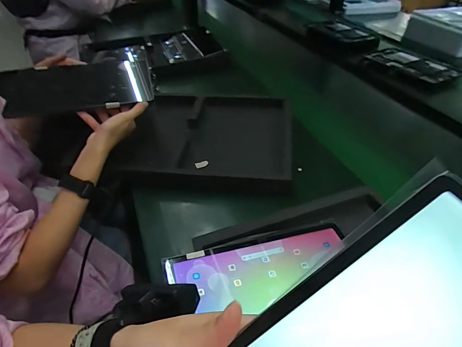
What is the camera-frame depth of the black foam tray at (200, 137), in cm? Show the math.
Edges: (110, 154), (291, 162)
True size parallel to the image plane ≈ 36.5 cm
Size in pixels = √((291 − 110)² + (162 − 154)²) = 181 px
Focal length ≈ 310 px
Depth = focal length × true size ÷ size in pixels = 310 × 36.5 ÷ 181 = 62.5 cm
